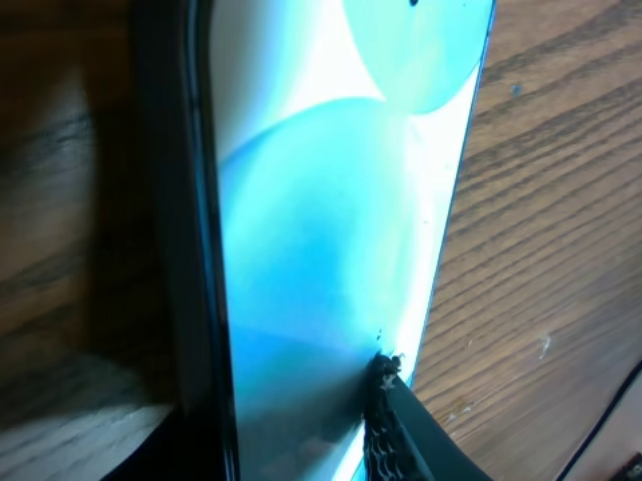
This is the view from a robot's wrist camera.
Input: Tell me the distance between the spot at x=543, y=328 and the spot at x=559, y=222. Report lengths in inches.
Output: 2.3 in.
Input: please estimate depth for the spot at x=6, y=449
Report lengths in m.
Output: 0.073 m.
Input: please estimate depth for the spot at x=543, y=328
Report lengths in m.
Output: 0.193 m.
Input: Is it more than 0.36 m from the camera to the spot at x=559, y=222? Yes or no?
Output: No.
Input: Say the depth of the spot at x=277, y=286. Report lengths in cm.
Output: 6.6 cm.
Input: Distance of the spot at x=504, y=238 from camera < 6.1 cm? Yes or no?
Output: No.
